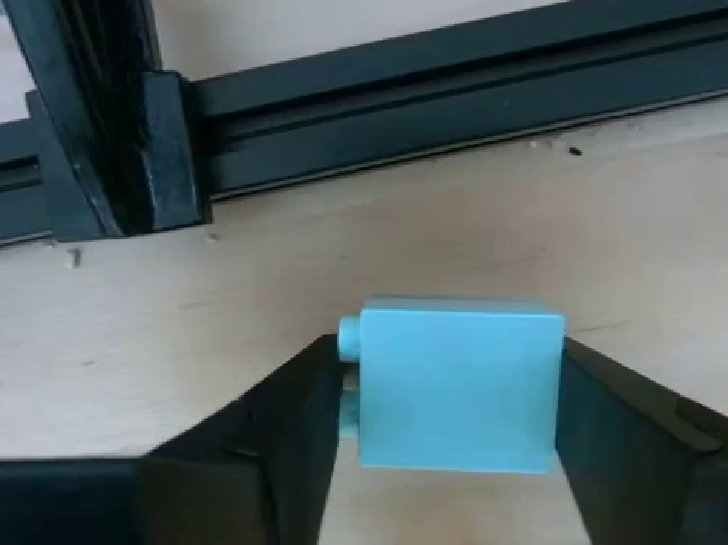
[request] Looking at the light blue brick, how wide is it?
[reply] 3.7 centimetres
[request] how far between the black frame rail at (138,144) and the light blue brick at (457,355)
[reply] 6.4 centimetres
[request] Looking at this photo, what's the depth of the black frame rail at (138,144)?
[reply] 7.4 centimetres
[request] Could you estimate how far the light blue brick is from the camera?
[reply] 9.4 centimetres
